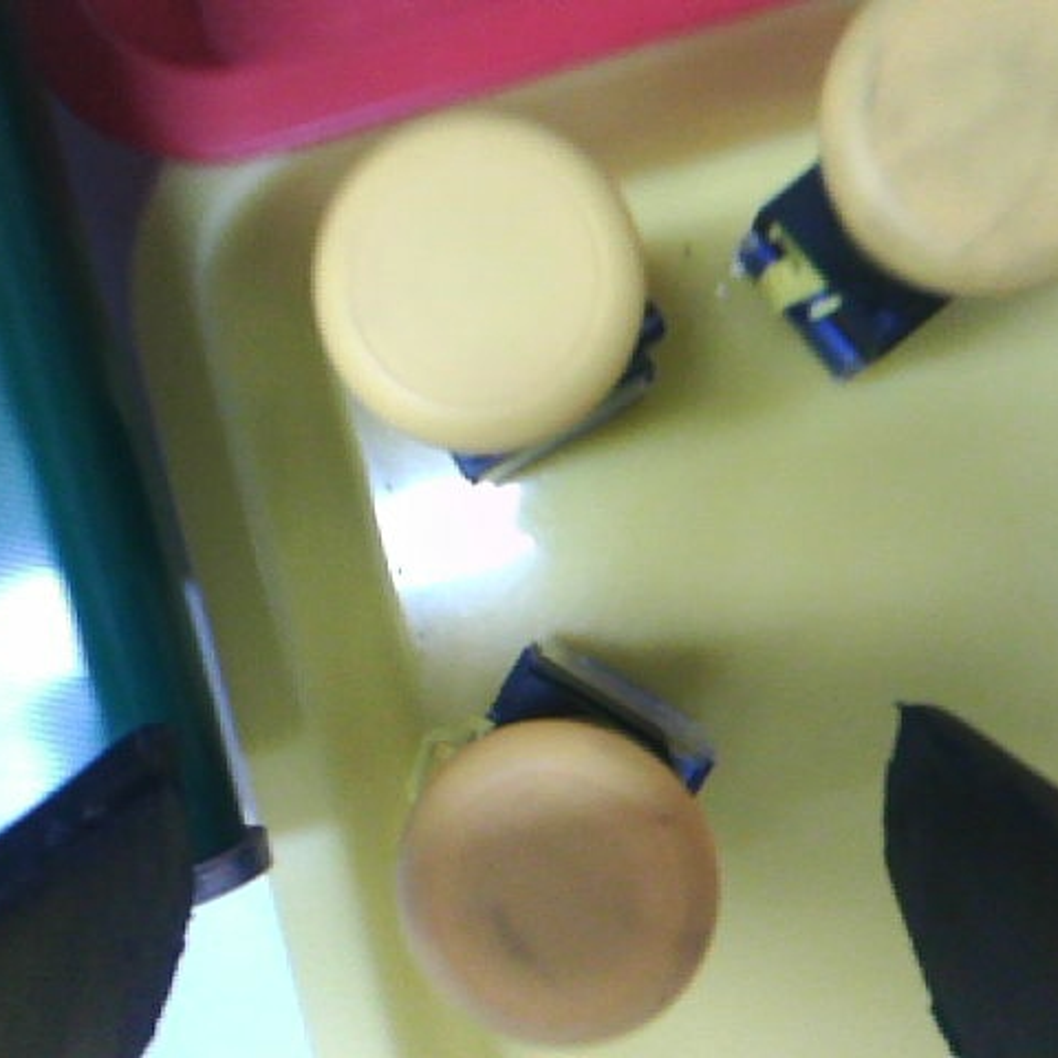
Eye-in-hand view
Can I get the width of the yellow button at 477,270 in millimetres? A rough figure will do. Write numbers in words.
Thirty-nine millimetres
